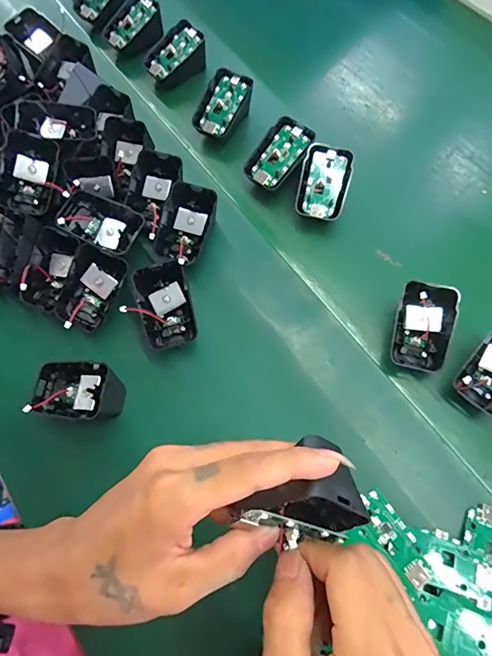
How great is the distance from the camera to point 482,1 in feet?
1.70

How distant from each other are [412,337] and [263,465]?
8.29 inches

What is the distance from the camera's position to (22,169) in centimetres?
38.4

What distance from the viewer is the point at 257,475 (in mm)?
193

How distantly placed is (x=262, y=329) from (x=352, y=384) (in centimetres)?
8.6

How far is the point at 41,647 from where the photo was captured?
0.33m

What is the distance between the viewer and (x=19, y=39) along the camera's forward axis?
1.545ft

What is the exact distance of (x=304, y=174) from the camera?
1.305 feet

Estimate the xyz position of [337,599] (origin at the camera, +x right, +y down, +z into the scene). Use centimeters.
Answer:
(4.0, 12.1, 18.8)

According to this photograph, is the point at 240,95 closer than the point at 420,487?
No

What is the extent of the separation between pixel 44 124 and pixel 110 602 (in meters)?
0.40

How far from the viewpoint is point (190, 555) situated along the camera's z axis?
0.681 feet

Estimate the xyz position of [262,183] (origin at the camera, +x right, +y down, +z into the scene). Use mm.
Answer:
(16, -139, 409)

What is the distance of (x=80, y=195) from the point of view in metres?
0.38

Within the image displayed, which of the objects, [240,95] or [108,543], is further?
[240,95]

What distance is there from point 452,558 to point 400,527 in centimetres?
3.7

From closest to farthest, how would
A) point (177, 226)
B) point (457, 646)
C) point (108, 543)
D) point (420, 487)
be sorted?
point (108, 543), point (457, 646), point (420, 487), point (177, 226)

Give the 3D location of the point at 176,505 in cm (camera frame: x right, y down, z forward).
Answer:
(-3.1, 7.9, 18.9)

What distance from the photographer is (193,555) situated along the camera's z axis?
0.680 feet

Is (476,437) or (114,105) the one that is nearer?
(476,437)

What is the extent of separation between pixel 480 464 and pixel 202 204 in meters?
0.31

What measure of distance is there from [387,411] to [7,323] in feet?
1.11

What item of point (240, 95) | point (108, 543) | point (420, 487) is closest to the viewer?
point (108, 543)
